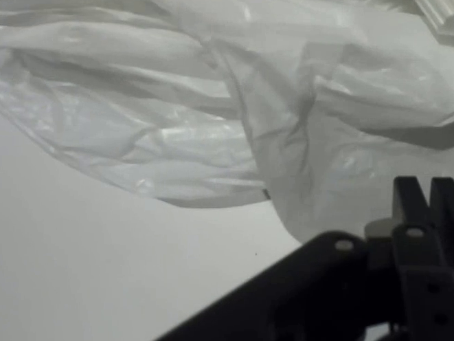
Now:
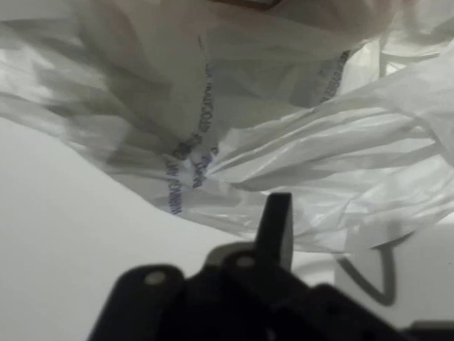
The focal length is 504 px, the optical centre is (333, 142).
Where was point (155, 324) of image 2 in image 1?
on the gripper
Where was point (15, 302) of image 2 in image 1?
out of view
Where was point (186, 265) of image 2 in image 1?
out of view
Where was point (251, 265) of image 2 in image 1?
on the gripper
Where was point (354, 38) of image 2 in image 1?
out of view
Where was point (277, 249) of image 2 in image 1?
on the gripper
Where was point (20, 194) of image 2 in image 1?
out of view
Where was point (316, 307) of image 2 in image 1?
on the gripper
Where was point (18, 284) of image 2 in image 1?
out of view
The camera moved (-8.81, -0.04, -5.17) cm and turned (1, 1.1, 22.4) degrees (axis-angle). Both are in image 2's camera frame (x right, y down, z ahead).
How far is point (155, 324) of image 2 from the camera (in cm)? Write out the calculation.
In image 1: it moves with the camera, so can't triangulate
Depth by eye ≈ 9.3 cm
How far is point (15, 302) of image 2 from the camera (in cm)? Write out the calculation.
In image 1: out of view, so can't triangulate
Depth by eye ≈ 39.7 cm
